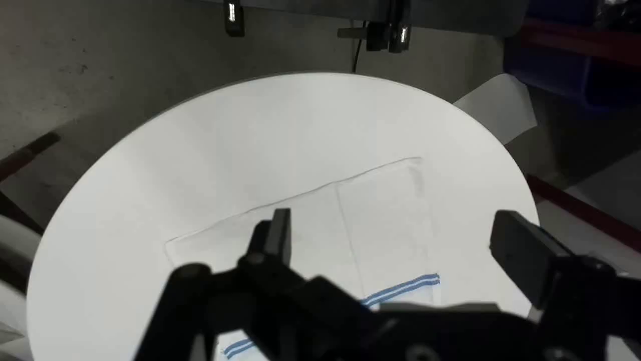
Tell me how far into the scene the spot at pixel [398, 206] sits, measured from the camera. 589 mm
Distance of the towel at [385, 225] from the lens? 599 mm
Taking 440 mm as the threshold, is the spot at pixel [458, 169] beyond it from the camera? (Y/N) Y
